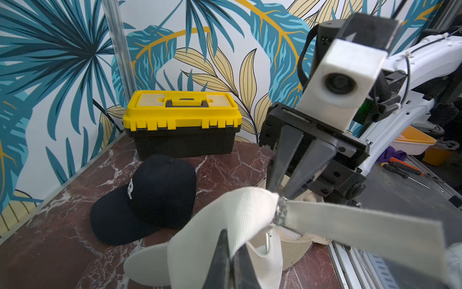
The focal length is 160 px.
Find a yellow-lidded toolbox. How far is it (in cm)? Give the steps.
Pixel: (177, 123)
Edges: (124, 126), (241, 119)
Apparent span = √((241 − 124)² + (126 − 119)²) = 117 px
Real span ≈ 34.8 cm
Depth = focal length × real span ÷ apparent span = 160 × 34.8 ÷ 117 = 47.6 cm
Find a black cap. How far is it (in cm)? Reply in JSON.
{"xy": [151, 204], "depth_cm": 35.8}
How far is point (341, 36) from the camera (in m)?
0.100
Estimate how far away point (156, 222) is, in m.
0.375
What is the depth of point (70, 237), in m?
0.351
